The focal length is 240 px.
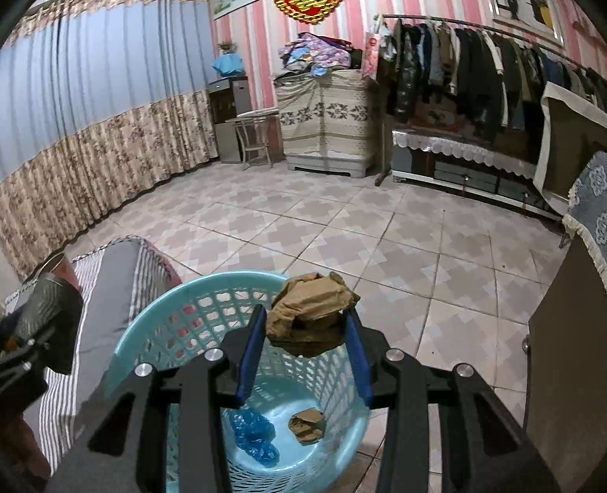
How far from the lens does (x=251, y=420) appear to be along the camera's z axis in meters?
0.289

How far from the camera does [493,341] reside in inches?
23.73

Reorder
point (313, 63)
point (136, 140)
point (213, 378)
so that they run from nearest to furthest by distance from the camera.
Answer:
point (213, 378) → point (313, 63) → point (136, 140)

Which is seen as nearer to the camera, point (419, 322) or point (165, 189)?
point (419, 322)

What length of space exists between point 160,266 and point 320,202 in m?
1.201

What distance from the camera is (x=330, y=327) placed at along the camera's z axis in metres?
0.108

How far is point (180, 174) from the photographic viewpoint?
2573 millimetres

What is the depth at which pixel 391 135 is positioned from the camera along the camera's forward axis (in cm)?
168.9

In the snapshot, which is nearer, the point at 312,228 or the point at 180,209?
the point at 312,228

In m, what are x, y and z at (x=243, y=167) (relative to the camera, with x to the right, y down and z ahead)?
(-0.625, -0.826, 2.402)

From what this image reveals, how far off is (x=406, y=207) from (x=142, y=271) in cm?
140.7

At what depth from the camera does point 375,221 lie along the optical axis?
1.287 m

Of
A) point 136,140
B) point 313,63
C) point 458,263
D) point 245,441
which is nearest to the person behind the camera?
point 245,441

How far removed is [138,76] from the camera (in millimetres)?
1578

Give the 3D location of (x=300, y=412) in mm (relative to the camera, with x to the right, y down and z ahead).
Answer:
(-4, 248, 299)

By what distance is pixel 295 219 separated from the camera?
137.5 cm

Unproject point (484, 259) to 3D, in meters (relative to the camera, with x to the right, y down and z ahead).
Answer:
(0.877, 0.062, 0.937)

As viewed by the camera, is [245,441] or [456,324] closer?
[245,441]

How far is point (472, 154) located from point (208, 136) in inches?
108.09

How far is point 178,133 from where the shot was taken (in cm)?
225.8

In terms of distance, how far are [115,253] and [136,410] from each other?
0.449 metres

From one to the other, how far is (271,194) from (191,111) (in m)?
1.686

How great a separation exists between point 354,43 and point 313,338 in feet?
7.668
